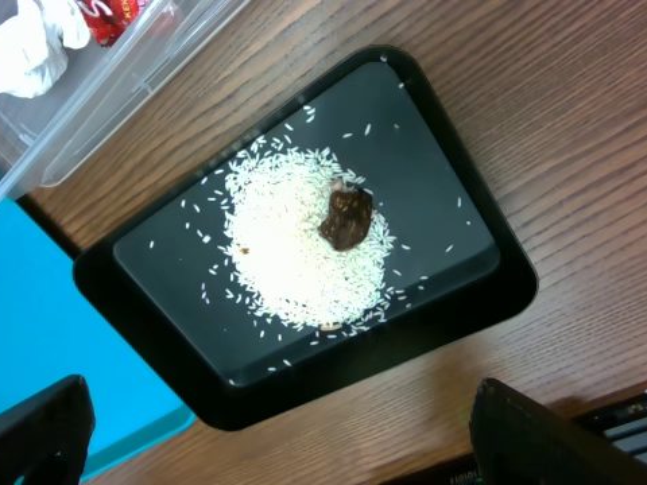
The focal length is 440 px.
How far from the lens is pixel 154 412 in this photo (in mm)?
408

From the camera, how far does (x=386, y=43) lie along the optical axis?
0.853ft

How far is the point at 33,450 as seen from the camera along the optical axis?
6.9cm

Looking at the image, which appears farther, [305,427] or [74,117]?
[305,427]

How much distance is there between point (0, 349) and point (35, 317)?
6.6 cm

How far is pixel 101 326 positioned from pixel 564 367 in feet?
1.239

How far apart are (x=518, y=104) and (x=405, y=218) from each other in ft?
0.313

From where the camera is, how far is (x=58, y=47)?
0.792 feet

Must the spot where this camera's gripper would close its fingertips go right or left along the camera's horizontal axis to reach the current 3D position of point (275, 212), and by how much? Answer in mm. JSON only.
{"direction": "left", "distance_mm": 24}

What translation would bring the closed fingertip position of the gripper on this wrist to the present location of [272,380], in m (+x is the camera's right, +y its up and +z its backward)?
(-0.034, -0.083, -0.277)

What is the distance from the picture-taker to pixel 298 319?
0.346 metres

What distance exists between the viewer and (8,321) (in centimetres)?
37.3

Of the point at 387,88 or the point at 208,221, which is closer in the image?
the point at 387,88

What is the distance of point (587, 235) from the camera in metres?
0.303

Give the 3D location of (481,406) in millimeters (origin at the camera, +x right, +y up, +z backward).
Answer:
(33, -34, -95)

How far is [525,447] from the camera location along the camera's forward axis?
79 millimetres

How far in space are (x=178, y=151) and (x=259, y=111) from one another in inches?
2.56

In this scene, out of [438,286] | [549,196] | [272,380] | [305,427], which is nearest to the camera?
[549,196]

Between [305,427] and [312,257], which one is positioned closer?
[312,257]

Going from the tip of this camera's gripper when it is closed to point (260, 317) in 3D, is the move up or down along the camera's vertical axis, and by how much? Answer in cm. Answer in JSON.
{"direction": "down", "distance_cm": 2.5}

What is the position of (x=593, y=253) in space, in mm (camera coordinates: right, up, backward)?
(178, -8, -308)

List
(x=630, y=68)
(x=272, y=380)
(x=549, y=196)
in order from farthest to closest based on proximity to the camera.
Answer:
(x=272, y=380)
(x=549, y=196)
(x=630, y=68)

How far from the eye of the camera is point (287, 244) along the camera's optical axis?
31.7 centimetres

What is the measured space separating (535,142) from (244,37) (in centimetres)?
18.9

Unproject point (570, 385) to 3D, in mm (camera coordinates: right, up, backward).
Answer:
(189, -111, -356)

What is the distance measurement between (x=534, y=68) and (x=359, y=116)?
0.102 metres

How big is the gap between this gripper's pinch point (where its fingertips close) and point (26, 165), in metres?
0.188
